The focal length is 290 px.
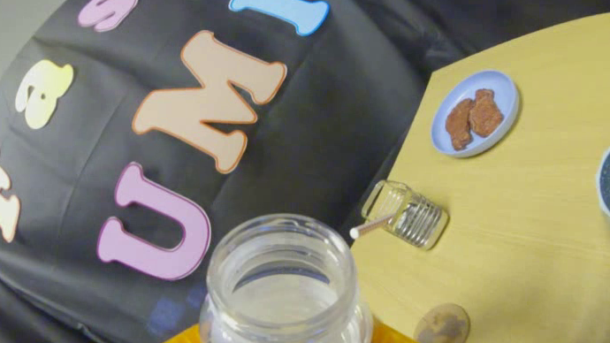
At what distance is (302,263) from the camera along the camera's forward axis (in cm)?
10.1

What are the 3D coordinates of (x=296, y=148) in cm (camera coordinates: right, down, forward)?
(-2.1, -6.5, 72.4)

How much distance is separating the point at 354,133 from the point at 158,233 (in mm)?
584

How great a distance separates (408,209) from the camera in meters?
0.376

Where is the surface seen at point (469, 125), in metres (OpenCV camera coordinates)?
(0.282, -0.100, 0.438)

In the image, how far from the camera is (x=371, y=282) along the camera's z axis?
1.462 ft

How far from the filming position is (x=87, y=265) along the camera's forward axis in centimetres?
58.9

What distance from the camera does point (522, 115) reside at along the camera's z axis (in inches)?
13.35

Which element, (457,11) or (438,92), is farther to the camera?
(457,11)

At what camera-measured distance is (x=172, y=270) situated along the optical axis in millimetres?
640

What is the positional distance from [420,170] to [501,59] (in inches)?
12.89

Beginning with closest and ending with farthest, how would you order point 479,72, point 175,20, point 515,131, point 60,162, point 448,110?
point 515,131 < point 479,72 < point 448,110 < point 60,162 < point 175,20

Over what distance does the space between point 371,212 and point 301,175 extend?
0.318 m

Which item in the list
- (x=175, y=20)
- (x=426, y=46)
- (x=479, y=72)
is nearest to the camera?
(x=479, y=72)

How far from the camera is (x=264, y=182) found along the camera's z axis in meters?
0.703

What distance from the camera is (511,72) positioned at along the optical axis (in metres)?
0.398

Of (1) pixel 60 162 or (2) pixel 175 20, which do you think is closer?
(1) pixel 60 162

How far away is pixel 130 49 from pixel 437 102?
0.835 m

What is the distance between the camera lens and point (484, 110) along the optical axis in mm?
412

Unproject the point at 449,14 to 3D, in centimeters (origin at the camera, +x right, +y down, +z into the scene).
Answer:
(51.8, -66.9, 79.9)

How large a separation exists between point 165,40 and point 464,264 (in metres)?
0.903

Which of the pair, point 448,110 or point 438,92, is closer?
point 448,110

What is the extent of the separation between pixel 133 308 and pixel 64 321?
0.276 meters
